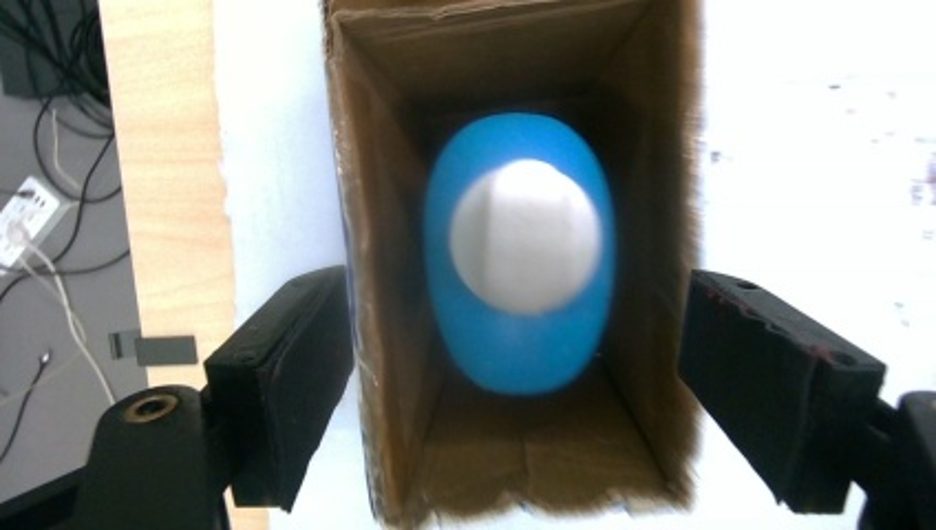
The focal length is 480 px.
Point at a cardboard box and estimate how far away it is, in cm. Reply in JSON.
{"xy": [438, 60], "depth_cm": 17.3}
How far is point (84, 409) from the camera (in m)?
1.12
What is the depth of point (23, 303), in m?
1.10
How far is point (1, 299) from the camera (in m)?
1.10
